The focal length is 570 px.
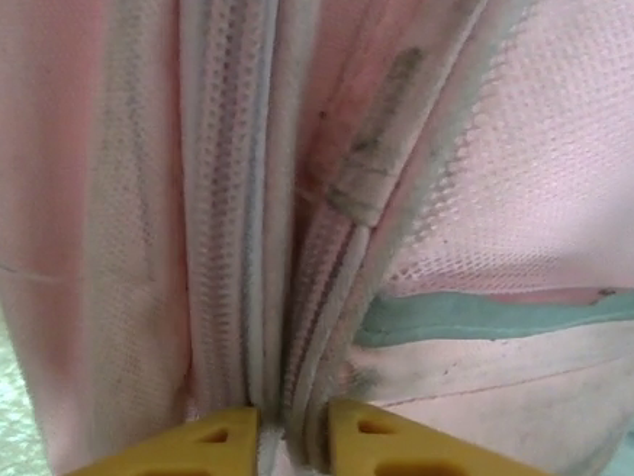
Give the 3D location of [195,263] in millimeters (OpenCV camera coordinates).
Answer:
(-17, 4, 79)

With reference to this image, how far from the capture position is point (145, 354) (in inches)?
3.42

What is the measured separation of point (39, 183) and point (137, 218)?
0.024 metres

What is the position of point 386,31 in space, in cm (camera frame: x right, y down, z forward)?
(1.0, -2.9, 7.9)

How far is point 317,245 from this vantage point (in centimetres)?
8.3

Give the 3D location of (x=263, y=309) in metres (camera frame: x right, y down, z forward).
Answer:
(-0.008, 0.010, 0.082)

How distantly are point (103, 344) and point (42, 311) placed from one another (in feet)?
0.065

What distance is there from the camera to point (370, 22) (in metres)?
0.079

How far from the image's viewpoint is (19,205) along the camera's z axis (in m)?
0.092

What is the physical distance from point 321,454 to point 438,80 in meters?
0.060

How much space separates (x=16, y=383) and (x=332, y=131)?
0.107 metres

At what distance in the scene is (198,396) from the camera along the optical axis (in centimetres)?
9.0

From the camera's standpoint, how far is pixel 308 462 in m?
0.092

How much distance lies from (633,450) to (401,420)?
2.503ft

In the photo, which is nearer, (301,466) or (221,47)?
(221,47)

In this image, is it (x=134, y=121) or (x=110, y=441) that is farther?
(x=110, y=441)

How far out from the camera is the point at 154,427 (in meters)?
0.092

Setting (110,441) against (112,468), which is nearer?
(112,468)

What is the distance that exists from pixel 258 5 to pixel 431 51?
0.025 meters

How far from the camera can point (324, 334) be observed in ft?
0.275

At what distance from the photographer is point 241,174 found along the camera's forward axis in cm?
7.4
